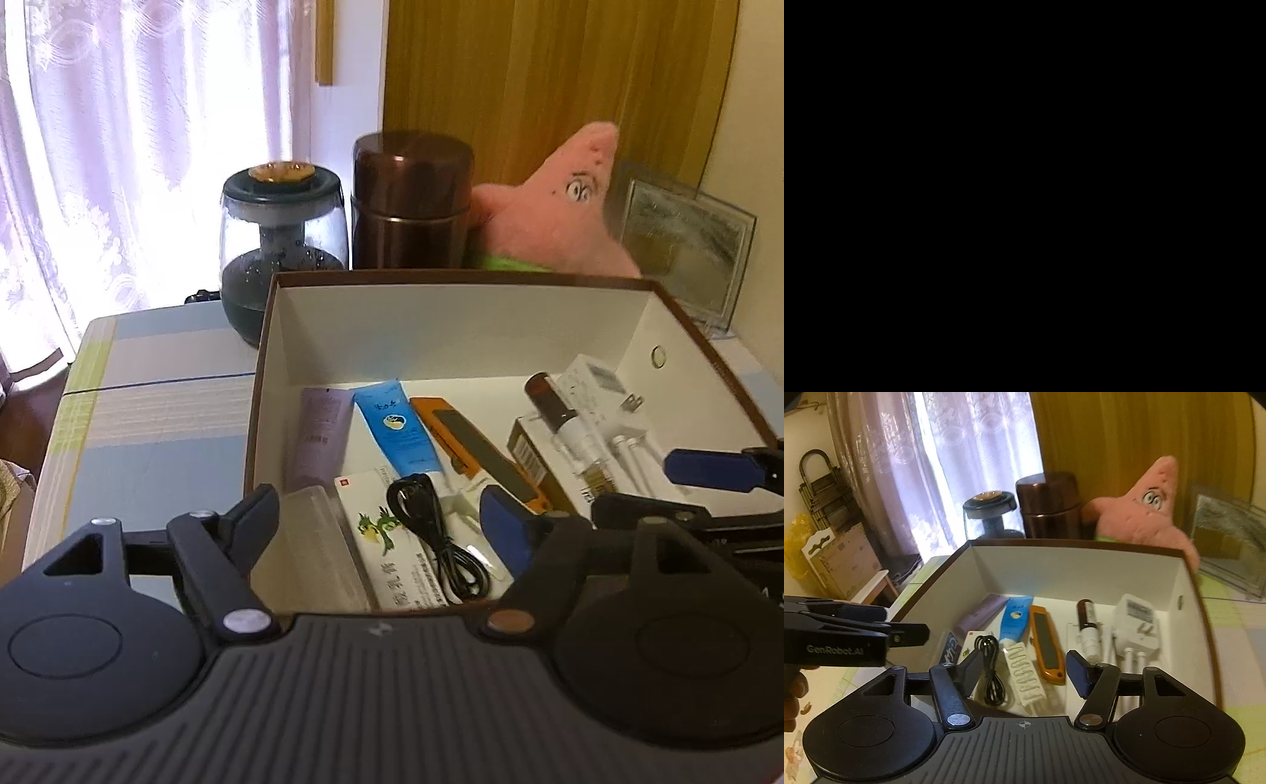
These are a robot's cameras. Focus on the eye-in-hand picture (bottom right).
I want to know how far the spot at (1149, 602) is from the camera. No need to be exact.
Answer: 32 cm.
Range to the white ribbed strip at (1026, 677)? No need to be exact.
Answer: 24 cm.
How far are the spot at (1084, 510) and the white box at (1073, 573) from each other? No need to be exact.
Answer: 15 cm.
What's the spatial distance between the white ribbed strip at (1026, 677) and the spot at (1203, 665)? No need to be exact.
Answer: 19 cm.
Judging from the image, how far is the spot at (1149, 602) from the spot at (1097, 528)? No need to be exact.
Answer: 16 cm.
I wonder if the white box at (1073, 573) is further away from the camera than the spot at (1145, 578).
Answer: Yes.
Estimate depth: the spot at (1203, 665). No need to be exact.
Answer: 15 cm.
